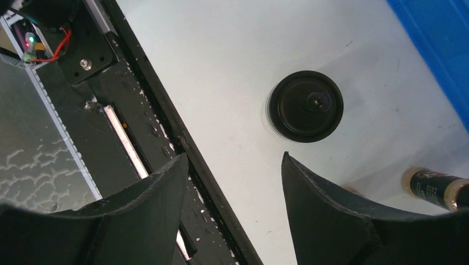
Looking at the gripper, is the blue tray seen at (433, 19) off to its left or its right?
The blue tray? right.
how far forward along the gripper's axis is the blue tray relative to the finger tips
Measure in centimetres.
Still 17 cm.
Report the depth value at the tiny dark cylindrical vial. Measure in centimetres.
Its depth is about 24 cm.
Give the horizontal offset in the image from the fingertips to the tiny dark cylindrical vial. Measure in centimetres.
It's 21 cm right.
